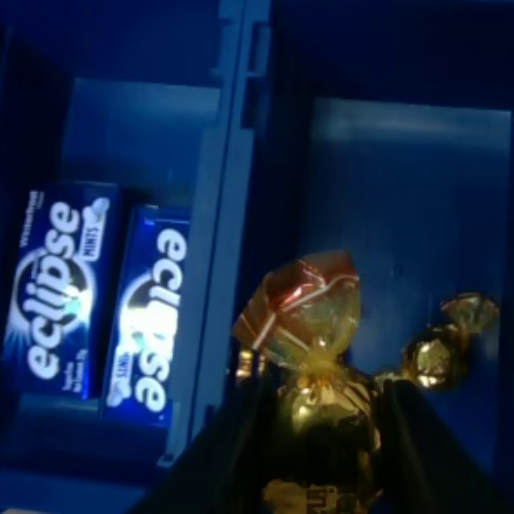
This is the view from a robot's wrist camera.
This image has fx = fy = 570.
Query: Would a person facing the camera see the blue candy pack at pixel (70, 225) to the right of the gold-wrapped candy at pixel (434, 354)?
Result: yes
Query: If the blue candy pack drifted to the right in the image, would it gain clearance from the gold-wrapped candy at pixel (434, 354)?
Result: no
